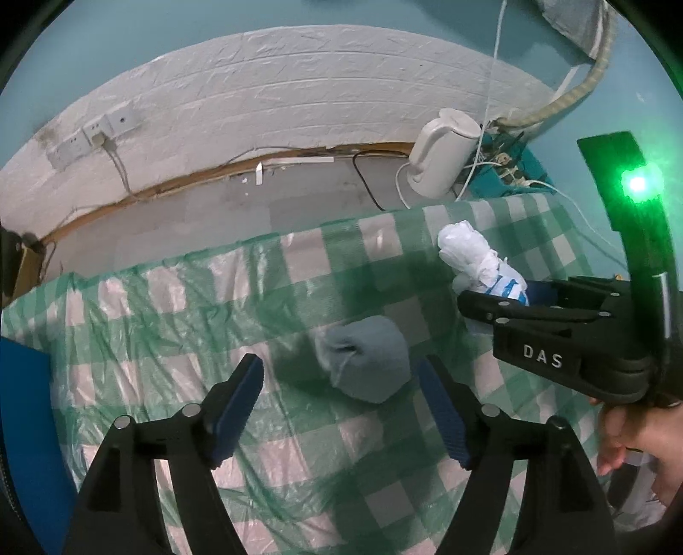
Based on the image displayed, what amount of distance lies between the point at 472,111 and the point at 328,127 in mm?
477

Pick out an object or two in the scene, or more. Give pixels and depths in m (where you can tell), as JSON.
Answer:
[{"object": "balled grey sock", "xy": [363, 358], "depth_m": 0.133}, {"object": "blue panel", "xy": [26, 427]}]

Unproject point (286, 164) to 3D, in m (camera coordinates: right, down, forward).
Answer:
(-0.155, -0.363, 0.700)

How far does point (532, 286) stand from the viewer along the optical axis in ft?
0.506

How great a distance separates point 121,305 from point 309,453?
7.04 inches

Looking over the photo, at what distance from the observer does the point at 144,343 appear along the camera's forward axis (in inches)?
5.95

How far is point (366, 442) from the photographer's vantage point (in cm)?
16.3

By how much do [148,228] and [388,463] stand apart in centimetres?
78.4

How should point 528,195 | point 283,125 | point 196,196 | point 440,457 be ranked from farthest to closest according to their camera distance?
1. point 196,196
2. point 283,125
3. point 528,195
4. point 440,457

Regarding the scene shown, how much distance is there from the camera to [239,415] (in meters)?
0.083

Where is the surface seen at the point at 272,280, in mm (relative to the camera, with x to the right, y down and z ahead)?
(-47, -5, 181)

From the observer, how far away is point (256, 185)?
2.201 ft

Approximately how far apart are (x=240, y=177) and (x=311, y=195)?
21.9 centimetres

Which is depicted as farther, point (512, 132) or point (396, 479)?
point (512, 132)

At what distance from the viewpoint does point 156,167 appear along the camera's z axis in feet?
1.817

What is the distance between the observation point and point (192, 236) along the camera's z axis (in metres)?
0.600

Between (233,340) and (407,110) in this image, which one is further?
(407,110)

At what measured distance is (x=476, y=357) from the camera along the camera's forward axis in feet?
0.636
